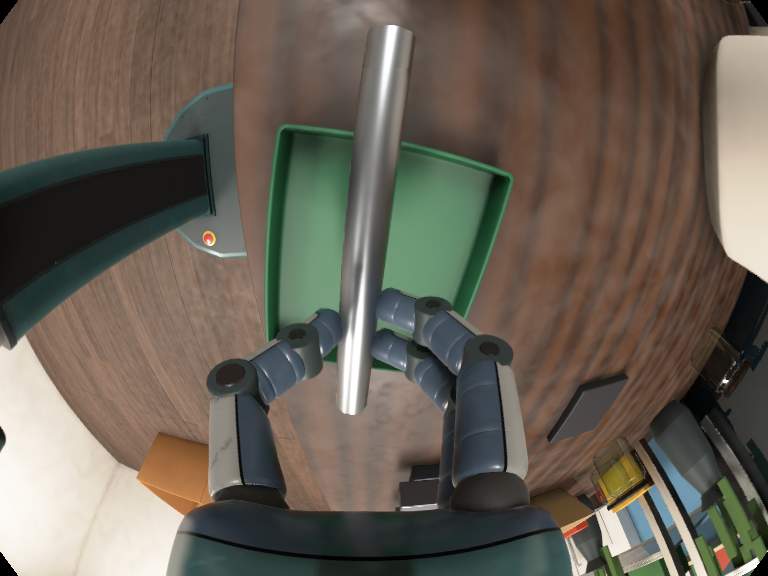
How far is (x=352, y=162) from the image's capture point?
82 millimetres

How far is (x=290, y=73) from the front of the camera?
135mm

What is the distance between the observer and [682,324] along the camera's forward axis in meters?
0.262

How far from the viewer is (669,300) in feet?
0.774

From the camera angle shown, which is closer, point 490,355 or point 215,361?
point 490,355

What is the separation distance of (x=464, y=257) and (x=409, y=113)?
106mm

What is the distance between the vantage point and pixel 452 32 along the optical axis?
125mm

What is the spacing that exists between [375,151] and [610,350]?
35.8cm

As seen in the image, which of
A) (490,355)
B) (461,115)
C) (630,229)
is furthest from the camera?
(630,229)

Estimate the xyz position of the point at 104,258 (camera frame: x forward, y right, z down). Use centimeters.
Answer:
(31.0, -48.2, -5.1)

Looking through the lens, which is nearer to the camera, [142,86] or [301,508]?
[142,86]

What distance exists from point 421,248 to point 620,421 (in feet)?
1.817

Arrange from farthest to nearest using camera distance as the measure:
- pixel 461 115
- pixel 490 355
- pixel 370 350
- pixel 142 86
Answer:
pixel 142 86
pixel 461 115
pixel 370 350
pixel 490 355

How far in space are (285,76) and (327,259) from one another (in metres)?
0.130

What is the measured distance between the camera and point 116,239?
0.337 m

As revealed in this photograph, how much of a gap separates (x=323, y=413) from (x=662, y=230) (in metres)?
0.422

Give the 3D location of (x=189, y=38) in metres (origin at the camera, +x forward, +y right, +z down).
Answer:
(0.577, -0.747, -0.958)

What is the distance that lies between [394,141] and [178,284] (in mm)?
1364

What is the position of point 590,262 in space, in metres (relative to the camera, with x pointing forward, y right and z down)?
(0.206, 0.187, -0.023)

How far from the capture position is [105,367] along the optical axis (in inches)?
51.94

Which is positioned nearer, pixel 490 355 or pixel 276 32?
pixel 490 355

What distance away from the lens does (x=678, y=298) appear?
0.236 metres

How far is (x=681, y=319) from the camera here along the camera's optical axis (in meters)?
0.256
